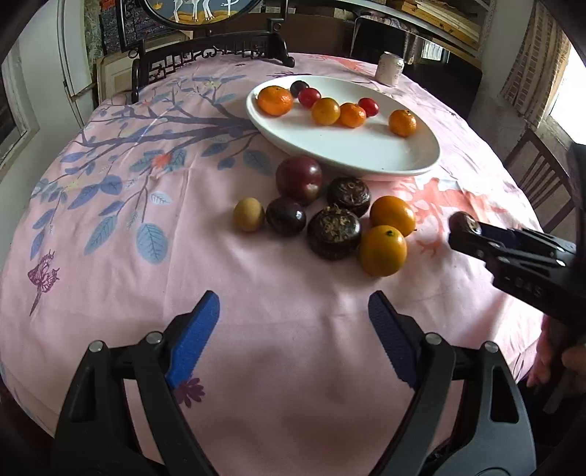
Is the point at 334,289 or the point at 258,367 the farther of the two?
the point at 334,289

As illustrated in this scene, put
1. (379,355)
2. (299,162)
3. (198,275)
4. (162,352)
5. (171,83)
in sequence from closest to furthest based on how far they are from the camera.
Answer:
(162,352), (379,355), (198,275), (299,162), (171,83)

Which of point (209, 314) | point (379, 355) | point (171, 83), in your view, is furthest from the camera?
point (171, 83)

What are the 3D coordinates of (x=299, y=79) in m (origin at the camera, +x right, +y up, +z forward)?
(0.011, 0.244, 0.300)

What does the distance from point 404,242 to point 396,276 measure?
32 mm

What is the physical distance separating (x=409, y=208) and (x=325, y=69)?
0.481m

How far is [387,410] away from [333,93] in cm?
40.5

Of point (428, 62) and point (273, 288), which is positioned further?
point (428, 62)

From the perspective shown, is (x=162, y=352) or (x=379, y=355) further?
(x=379, y=355)

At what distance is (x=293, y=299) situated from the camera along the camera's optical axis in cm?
14.5

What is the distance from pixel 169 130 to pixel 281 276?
0.248 metres

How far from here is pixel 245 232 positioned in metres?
0.169

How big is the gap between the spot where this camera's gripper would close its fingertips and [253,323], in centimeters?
3.4

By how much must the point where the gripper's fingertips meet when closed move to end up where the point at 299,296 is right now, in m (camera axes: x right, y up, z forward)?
(0.004, -0.008, 0.016)

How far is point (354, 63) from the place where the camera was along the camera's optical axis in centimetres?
54.9

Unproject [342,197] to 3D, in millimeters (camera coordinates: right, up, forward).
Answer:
(40, 28, 178)

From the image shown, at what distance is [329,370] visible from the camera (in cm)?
11.8

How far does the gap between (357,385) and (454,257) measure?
0.495 ft

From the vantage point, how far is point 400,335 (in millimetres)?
77

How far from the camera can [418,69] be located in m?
1.639

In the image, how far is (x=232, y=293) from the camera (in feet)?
0.468

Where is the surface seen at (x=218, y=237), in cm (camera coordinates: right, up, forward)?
(-5.7, -0.4, 16.5)

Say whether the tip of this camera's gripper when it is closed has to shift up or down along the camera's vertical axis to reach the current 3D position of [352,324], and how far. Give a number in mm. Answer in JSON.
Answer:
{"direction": "down", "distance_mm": 27}

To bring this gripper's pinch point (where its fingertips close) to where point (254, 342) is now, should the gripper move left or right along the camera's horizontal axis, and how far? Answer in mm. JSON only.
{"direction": "left", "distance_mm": 23}

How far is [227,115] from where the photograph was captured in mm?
267

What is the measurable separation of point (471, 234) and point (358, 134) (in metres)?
0.184

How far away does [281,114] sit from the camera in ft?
0.830
